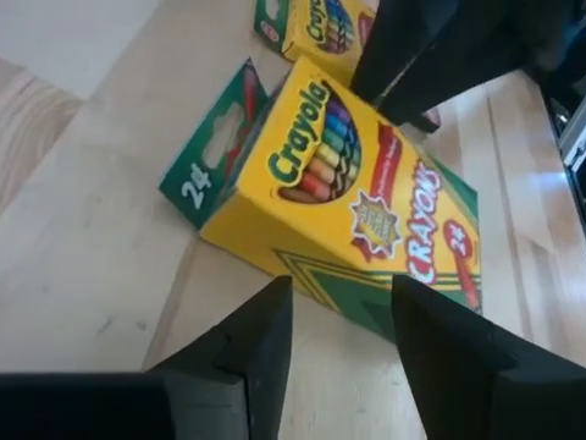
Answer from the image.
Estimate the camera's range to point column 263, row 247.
11.1 centimetres.

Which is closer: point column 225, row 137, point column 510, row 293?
Point column 225, row 137.

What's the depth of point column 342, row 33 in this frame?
19.7 centimetres.

